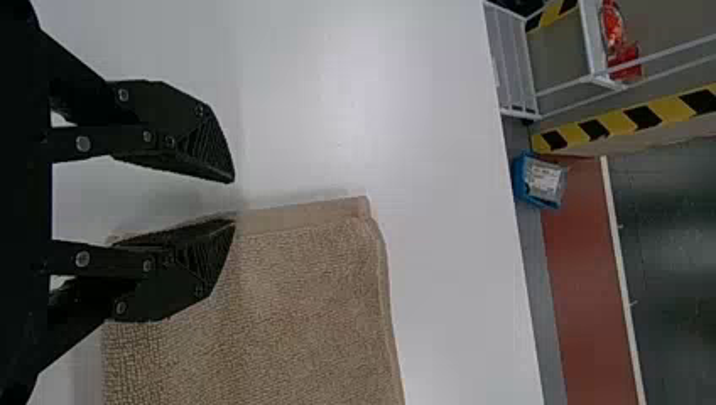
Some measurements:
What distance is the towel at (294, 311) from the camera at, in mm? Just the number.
228
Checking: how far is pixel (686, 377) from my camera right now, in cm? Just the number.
282.7
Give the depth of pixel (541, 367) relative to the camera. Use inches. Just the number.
70.2
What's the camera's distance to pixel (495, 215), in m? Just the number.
0.357
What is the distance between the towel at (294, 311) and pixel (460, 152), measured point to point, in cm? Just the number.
20.9
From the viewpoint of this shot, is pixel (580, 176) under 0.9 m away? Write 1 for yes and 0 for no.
0
